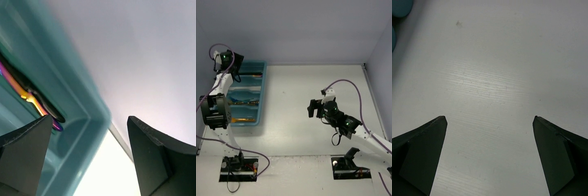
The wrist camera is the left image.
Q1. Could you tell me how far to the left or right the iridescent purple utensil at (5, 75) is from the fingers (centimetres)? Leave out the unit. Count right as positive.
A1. -13.4

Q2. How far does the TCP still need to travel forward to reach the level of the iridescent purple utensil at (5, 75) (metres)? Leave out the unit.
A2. 0.101

